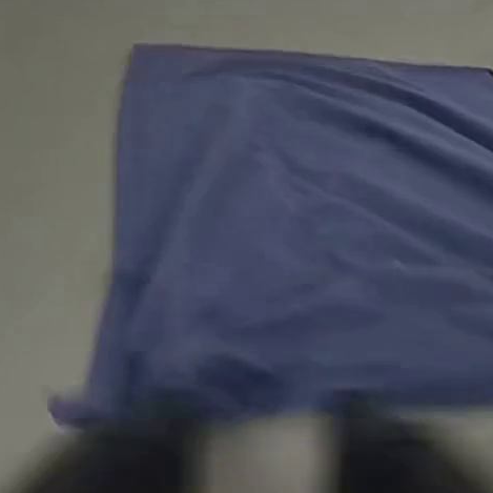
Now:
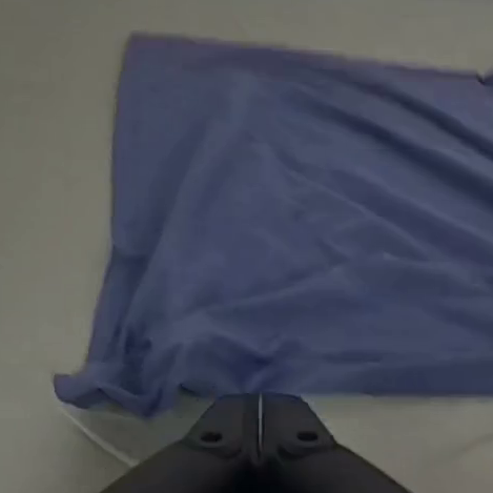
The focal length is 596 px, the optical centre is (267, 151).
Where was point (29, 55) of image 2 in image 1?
[33, 70]
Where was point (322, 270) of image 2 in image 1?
[329, 281]
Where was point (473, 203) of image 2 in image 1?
[486, 204]
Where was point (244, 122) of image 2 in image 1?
[249, 130]
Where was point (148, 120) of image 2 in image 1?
[152, 132]
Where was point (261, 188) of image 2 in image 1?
[266, 198]
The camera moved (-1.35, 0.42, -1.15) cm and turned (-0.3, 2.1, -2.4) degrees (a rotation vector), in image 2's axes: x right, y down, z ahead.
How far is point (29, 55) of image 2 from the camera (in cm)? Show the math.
In image 1: (33, 70)
Lens distortion: too large to triangulate
Estimated depth ≈ 63.0 cm
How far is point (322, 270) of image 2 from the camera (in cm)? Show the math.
In image 1: (329, 281)
Lens distortion: small
Corrected for the turn = (329, 281) rotated by (0.3, -2.1, 2.4) degrees = (302, 279)
Parallax in x = 302 - 322 = -20 px
Pixels from centre = 302 - 267 = 35 px
Depth = (focal length * move right - pixels from centre * move ahead) / parallax = (596 * (-1.35) - 35 * (-1.15)) / (-20) = (-804.6 - (-40.25)) / (-20) = -764.35 / (-20) = 38.2 cm
